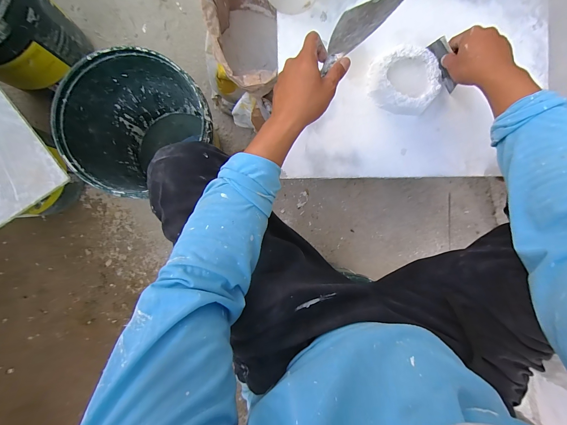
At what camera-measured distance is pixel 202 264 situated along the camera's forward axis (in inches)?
11.00

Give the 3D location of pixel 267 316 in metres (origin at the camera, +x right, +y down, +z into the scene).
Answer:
(-0.021, 0.133, 0.322)

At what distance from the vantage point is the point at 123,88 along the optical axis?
64.6 cm

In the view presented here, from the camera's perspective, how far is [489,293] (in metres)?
0.392

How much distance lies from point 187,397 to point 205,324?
0.061 m

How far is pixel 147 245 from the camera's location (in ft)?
2.812

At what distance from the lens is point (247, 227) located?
0.993 ft

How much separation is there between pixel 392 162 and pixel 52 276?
3.720 ft

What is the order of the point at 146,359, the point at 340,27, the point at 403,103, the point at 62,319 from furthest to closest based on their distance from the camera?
1. the point at 62,319
2. the point at 403,103
3. the point at 340,27
4. the point at 146,359

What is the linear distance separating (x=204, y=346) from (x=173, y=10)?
3.641ft

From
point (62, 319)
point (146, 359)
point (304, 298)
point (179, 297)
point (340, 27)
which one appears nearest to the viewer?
point (146, 359)

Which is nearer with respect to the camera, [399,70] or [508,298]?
[508,298]

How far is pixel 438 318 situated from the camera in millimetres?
390

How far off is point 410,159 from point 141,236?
84.3 centimetres

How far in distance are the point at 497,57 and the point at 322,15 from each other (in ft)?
1.114

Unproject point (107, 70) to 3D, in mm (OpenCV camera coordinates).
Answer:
(-406, -328, 581)

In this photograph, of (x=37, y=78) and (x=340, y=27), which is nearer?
(x=340, y=27)

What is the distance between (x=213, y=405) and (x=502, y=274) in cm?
45.5

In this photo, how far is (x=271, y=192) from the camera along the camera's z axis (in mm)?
326

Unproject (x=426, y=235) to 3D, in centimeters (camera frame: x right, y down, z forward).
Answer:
(50.3, 8.1, 88.6)

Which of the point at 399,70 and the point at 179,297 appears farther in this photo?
the point at 399,70

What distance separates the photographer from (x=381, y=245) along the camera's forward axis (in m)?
0.867

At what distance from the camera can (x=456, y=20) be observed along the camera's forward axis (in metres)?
0.548
